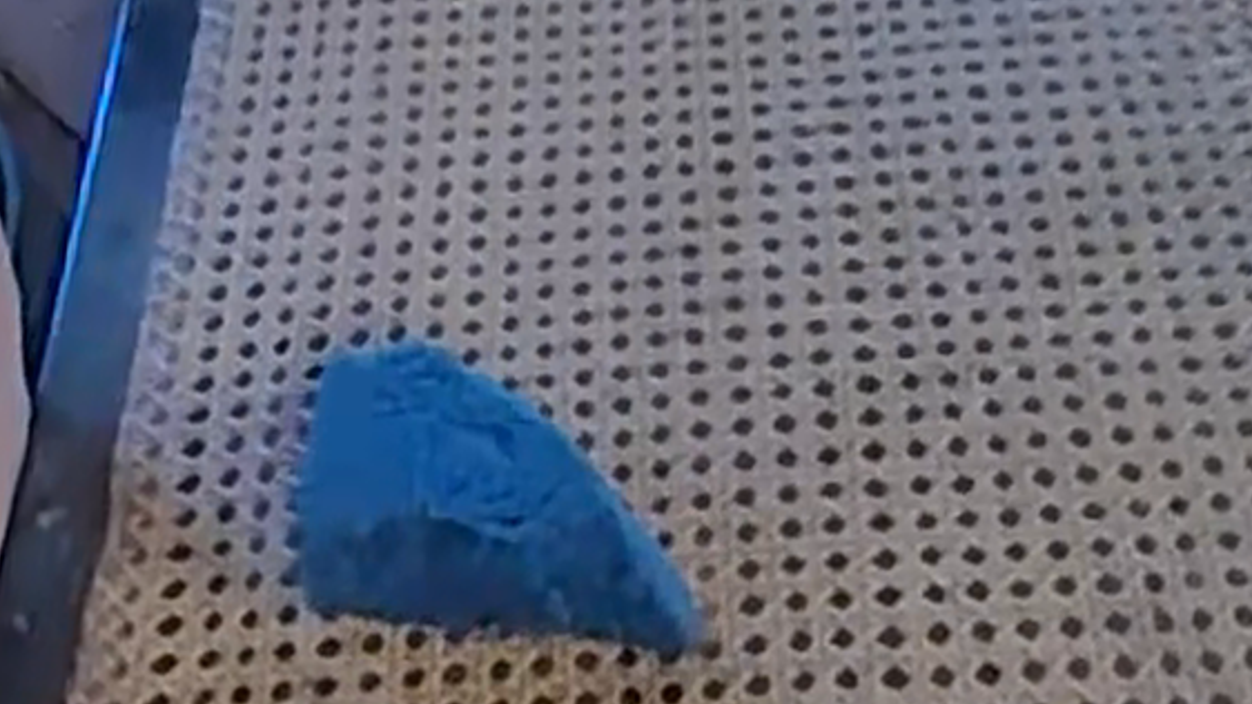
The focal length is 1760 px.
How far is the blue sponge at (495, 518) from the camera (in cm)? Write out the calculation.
Edge pixels: (293, 543), (693, 595)
True span ~ 11.7 cm
Span in the image = sqrt((693 - 293)**2 + (595 - 543)**2) = 403 px
Depth = focal length * true span / span in the image = 1760 * 11.7 / 403 = 51.1 cm
